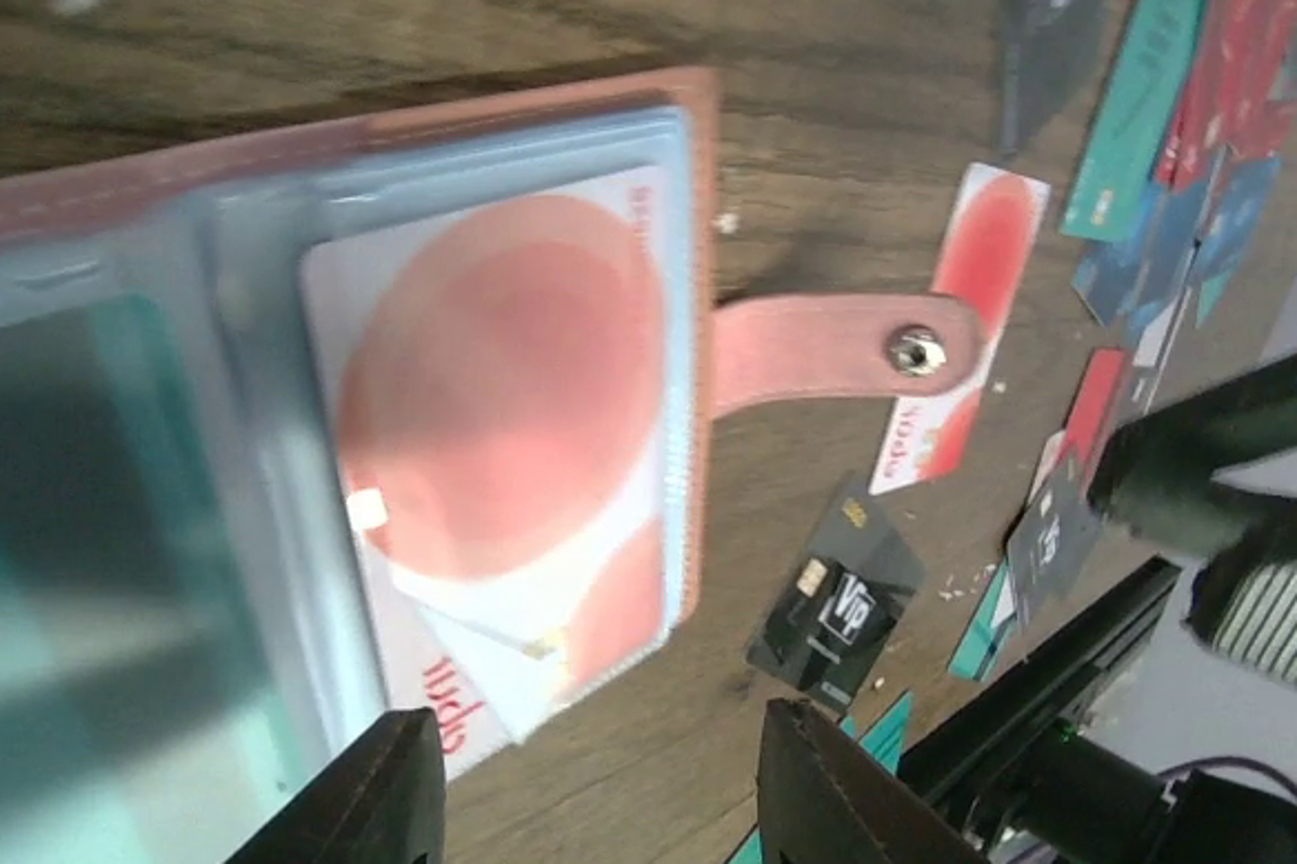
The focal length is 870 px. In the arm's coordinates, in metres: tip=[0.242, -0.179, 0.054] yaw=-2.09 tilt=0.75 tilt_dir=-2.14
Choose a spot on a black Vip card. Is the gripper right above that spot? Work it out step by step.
Black Vip card: at (827, 627)
Going straight down, the gripper lands at: (422, 611)
Gap right in the image ≈ 0.130 m
Gap up in the image ≈ -0.082 m
Image right, in the arm's axes = (cos(yaw), sin(yaw)) = (cos(-2.09), sin(-2.09)) = (-0.496, -0.868)
Image up, in the arm's axes = (-sin(yaw), cos(yaw)) = (0.868, -0.496)
Move = gap right × image right + gap up × image up = 0.130 × (-0.496, -0.868) + (-0.082) × (0.868, -0.496) = (-0.136, -0.072) m
New position = tip + move = (0.242, -0.179) + (-0.136, -0.072) = (0.106, -0.251) m
Distance to move = √((-0.136)² + (-0.072)²) = 0.154 m
Lined up (within 0.02 m)? 0.154 ≥ 0.02, so no
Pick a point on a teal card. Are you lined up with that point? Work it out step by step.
Teal card: at (1149, 76)
Going straight down, the gripper lands at: (422, 611)
Gap right in the image ≈ 0.263 m
Gap up in the image ≈ 0.054 m
Image right, in the arm's axes = (cos(yaw), sin(yaw)) = (cos(-2.09), sin(-2.09)) = (-0.496, -0.868)
Image up, in the arm's axes = (-sin(yaw), cos(yaw)) = (0.868, -0.496)
Move = gap right × image right + gap up × image up = 0.263 × (-0.496, -0.868) + 0.054 × (0.868, -0.496) = (-0.084, -0.255) m
New position = tip + move = (0.242, -0.179) + (-0.084, -0.255) = (0.158, -0.434) m
Distance to move = √((-0.084)² + (-0.255)²) = 0.268 m
Lined up (within 0.02 m)? 0.268 ≥ 0.02, so no
